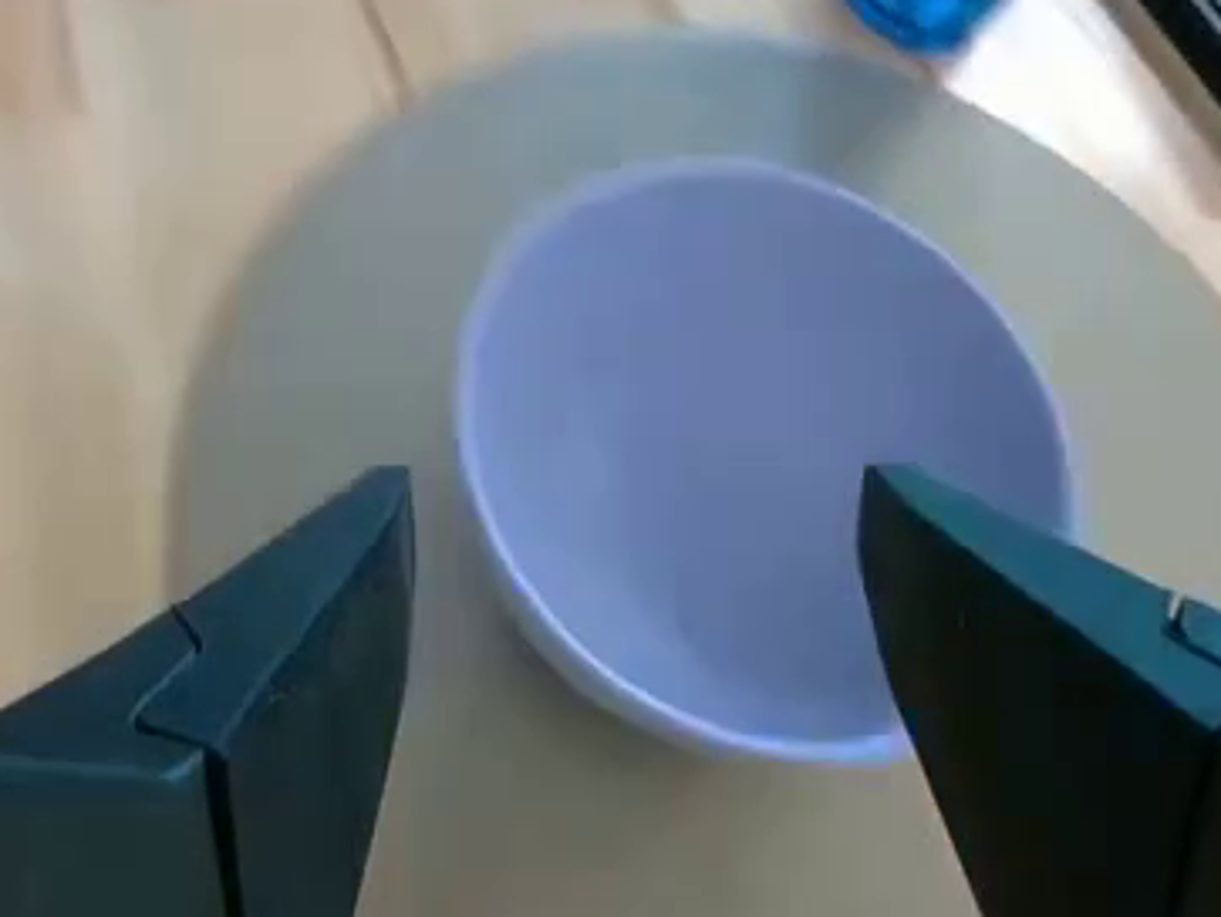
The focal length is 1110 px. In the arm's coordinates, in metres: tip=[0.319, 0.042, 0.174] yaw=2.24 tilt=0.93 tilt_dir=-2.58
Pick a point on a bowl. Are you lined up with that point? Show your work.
Bowl: at (753, 450)
Where the gripper would land if lowered straight down: (492, 820)
Error right in the picture ≈ 0.072 m
Error up in the picture ≈ 0.100 m
Picture right, in the arm's axes = (cos(yaw), sin(yaw)) = (cos(2.24), sin(2.24)) = (-0.620, 0.784)
Picture up, in the arm's axes = (-sin(yaw), cos(yaw)) = (-0.784, -0.620)
Move = error right × picture right + error up × picture up = 0.072 × (-0.620, 0.784) + 0.100 × (-0.784, -0.620) = (-0.123, -0.006) m
Goal = tip + move = (0.319, 0.042) + (-0.123, -0.006) = (0.196, 0.036) m
Length of the move = √((-0.123)² + (-0.006)²) = 0.123 m
Lined up (within 0.02 m)? 0.123 ≥ 0.02, so no
